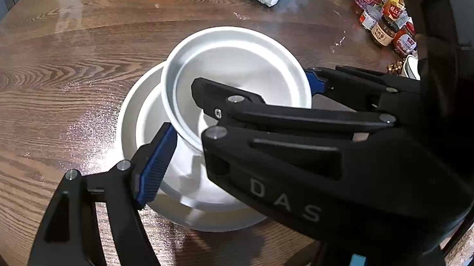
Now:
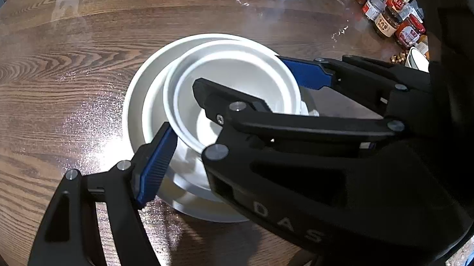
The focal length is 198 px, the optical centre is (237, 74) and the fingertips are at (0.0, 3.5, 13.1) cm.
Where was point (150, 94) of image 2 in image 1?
[146, 105]
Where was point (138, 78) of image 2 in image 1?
[136, 88]
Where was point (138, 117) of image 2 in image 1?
[132, 129]
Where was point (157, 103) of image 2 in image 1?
[154, 112]
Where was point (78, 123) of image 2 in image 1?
[81, 130]
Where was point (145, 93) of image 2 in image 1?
[141, 104]
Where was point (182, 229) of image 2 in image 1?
[187, 232]
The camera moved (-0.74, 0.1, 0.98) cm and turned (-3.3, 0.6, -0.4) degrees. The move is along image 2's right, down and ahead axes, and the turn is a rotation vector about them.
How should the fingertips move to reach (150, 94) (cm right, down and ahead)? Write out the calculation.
Match in image 1: (146, 105)
Lens distortion: small
With the camera's turn undone = (146, 105) rotated by (3.3, -0.6, 0.4) degrees = (144, 93)
Shift in x = 144 - 150 = -6 px, too small to triangulate
Depth by eye ≈ 12.7 cm
Right of the camera ≈ -6.0 cm
Down from the camera ≈ 1.4 cm
From the fingertips = (right, down, depth) - fingertips = (-6.0, 1.4, 12.7) - (0.0, 3.5, 13.1) = (-6.0, -2.1, -0.4) cm
Would the fingertips close on that exact spot? no
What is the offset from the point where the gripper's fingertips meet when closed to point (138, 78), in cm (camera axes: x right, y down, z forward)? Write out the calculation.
Match in image 1: (136, 88)
Lens distortion: too large to triangulate
Depth by eye ≈ 12.5 cm
Right of the camera ≈ -6.8 cm
Down from the camera ≈ 0.2 cm
From the fingertips = (right, down, depth) - fingertips = (-6.8, 0.2, 12.5) - (0.0, 3.5, 13.1) = (-6.8, -3.3, -0.6) cm
Would the fingertips close on that exact spot? no
